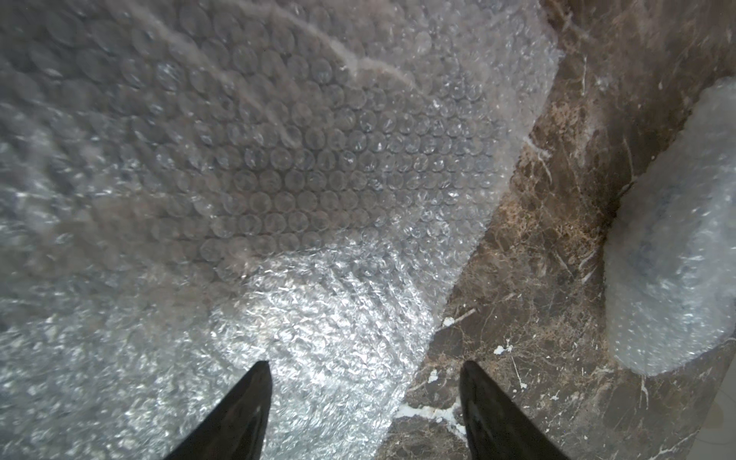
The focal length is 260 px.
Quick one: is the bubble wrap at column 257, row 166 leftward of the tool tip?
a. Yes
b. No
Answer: a
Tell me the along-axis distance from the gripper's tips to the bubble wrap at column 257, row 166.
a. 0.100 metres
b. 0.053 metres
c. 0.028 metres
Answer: b
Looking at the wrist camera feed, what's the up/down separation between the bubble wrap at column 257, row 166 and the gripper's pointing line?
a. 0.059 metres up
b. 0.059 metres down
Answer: a
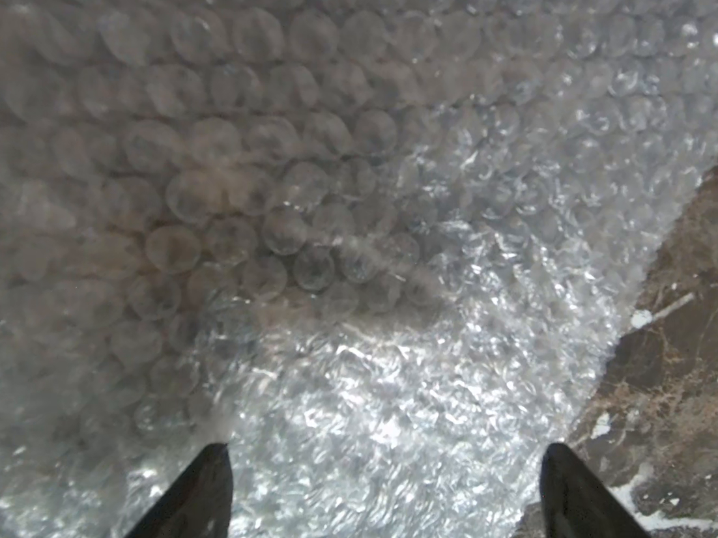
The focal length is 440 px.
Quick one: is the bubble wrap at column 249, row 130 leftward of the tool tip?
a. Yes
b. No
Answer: a
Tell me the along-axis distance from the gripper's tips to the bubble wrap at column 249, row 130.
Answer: 0.026 metres.
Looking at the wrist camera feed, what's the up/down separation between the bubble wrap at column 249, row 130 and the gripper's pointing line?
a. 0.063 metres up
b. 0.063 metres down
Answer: a
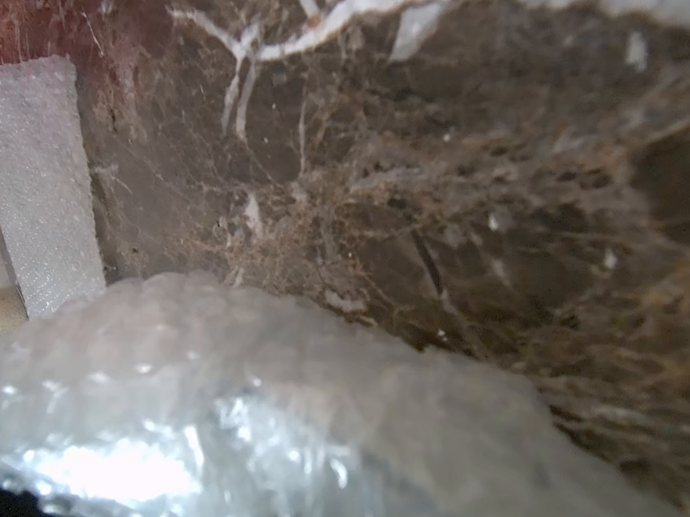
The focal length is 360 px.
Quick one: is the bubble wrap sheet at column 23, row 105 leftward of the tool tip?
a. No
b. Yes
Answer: b
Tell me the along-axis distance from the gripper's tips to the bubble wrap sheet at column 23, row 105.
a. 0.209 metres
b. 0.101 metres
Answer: a
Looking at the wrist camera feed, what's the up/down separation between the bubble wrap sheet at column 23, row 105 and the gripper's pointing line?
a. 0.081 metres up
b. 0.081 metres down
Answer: a
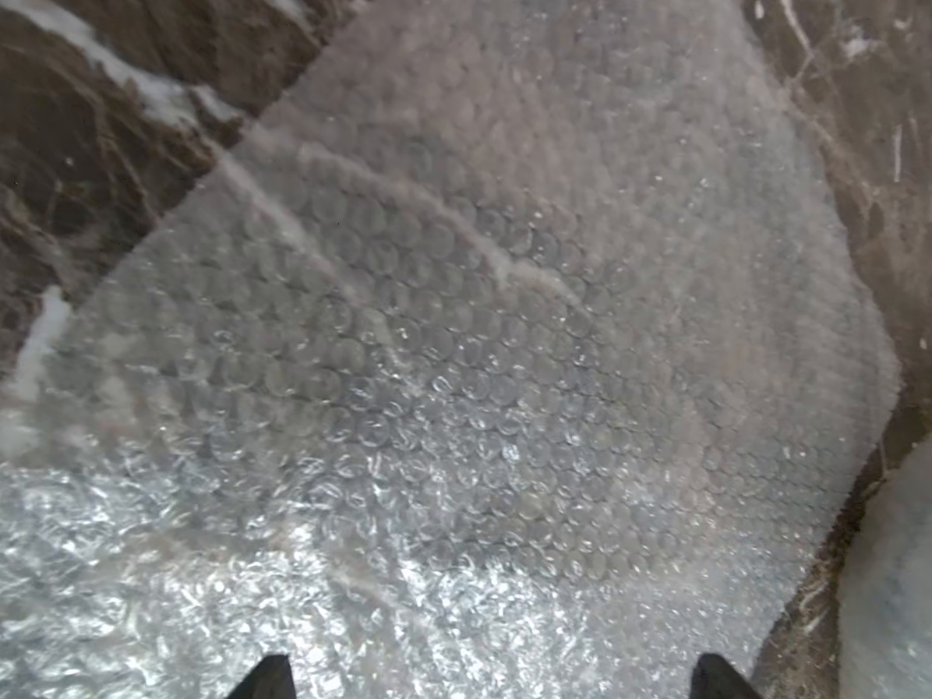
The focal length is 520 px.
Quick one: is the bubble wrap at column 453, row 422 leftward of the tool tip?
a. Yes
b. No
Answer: a
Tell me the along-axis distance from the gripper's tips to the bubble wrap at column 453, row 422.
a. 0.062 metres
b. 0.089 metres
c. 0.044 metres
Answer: b
